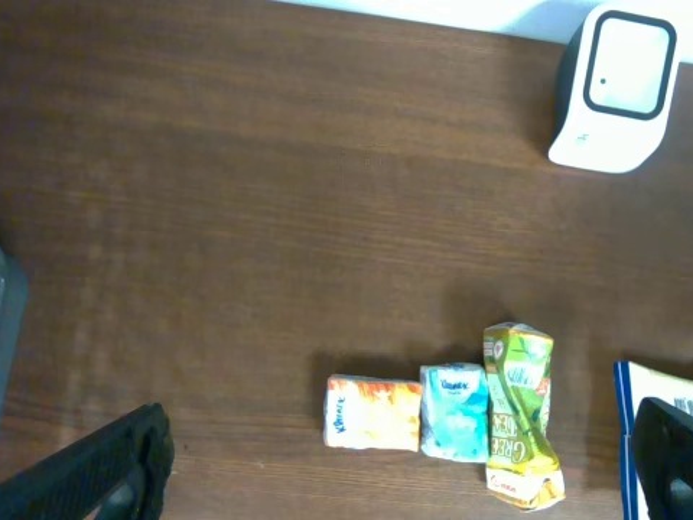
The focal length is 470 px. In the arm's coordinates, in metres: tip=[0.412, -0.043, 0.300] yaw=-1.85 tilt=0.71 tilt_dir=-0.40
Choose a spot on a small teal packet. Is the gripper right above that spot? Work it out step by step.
Small teal packet: pixel (454, 405)
Where the gripper would land: (368, 393)
Error right in the picture: about 0.067 m
Error up in the picture: about -0.009 m
Picture right, in the arm's axes = (cos(yaw), sin(yaw)) = (cos(-1.85), sin(-1.85)) = (-0.276, -0.961)
Picture up, in the arm's axes = (-sin(yaw), cos(yaw)) = (0.961, -0.276)
Move = error right * picture right + error up * picture up = 0.067 * (-0.276, -0.961) + (-0.009) * (0.961, -0.276) = (-0.027, -0.062) m
Goal = tip + move = (0.412, -0.043) + (-0.027, -0.062) = (0.385, -0.105) m
Length of the move = sqrt((-0.027)^2 + (-0.062)^2) = 0.068 m
Lined up (within 0.02 m)? 0.068 >= 0.02, so no
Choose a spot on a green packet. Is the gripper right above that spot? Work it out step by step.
Green packet: pixel (524, 470)
Where the gripper would land: (368, 393)
Error right in the picture: about 0.117 m
Error up in the picture: about -0.055 m
Picture right, in the arm's axes = (cos(yaw), sin(yaw)) = (cos(-1.85), sin(-1.85)) = (-0.276, -0.961)
Picture up, in the arm's axes = (-sin(yaw), cos(yaw)) = (0.961, -0.276)
Move = error right * picture right + error up * picture up = 0.117 * (-0.276, -0.961) + (-0.055) * (0.961, -0.276) = (-0.085, -0.097) m
Goal = tip + move = (0.412, -0.043) + (-0.085, -0.097) = (0.327, -0.140) m
Length of the move = sqrt((-0.085)^2 + (-0.097)^2) = 0.129 m
Lined up (within 0.02 m)? 0.129 >= 0.02, so no
